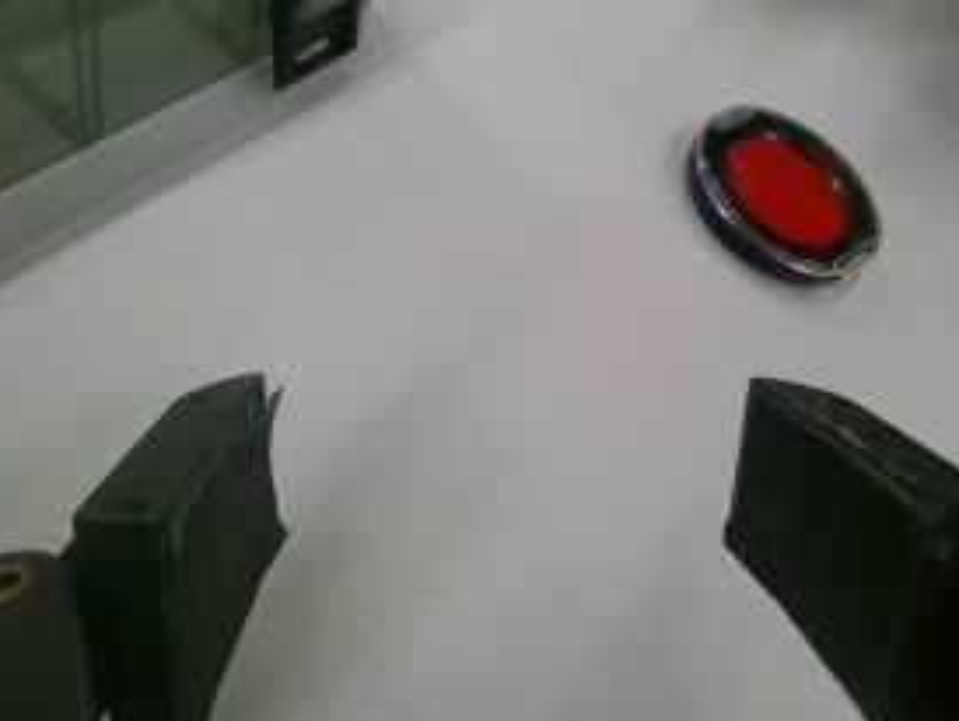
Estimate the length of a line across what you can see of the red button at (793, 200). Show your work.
Physical size ~ 4.0 cm
Edges: (735, 142), (832, 239)
Size in pixels = sqrt((832 - 735)**2 + (239 - 142)**2) = 137 px
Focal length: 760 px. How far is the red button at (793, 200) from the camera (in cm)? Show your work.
Depth = focal length * physical size / size in pixels = 760 * 4.0 / 137 = 22.2 cm
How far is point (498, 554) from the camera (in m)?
0.15
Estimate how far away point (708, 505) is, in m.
0.17
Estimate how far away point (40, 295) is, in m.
0.14
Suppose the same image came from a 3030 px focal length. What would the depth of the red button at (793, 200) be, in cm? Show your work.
Depth = focal length * physical size / size in pixels = 3030 * 4.0 / 137 = 88.5 cm
